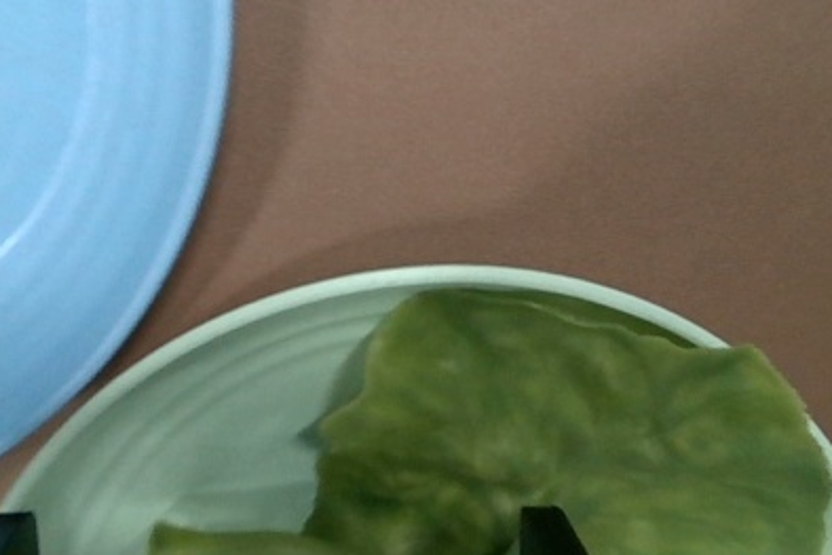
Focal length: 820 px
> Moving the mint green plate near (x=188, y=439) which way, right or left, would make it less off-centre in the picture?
right
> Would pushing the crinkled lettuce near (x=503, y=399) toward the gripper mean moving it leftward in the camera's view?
yes
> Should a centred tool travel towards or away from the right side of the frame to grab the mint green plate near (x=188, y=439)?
away from
